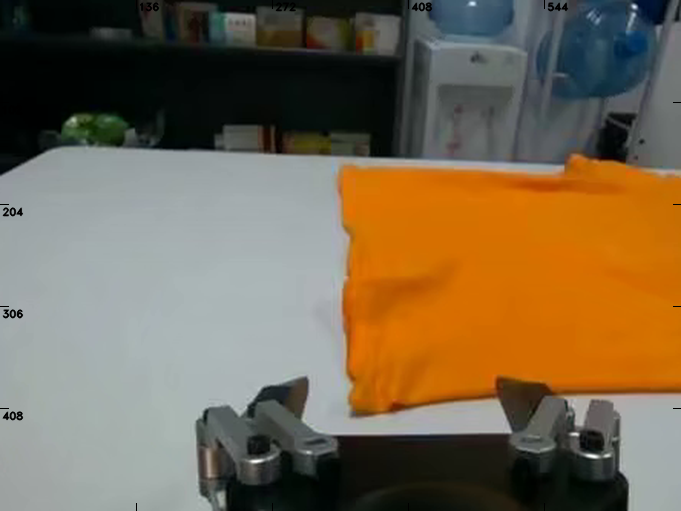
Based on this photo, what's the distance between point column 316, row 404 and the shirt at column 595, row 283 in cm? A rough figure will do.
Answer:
around 27 cm
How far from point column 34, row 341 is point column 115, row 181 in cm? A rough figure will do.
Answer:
around 32 cm
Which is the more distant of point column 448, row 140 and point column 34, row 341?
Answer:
point column 448, row 140
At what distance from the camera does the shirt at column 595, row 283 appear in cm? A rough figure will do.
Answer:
around 41 cm
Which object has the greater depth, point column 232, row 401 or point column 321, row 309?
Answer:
point column 321, row 309
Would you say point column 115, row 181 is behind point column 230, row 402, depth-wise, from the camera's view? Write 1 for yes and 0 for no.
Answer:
1
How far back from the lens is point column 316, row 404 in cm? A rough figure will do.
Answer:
around 29 cm
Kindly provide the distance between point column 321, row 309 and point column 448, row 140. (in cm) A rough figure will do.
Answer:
around 133 cm
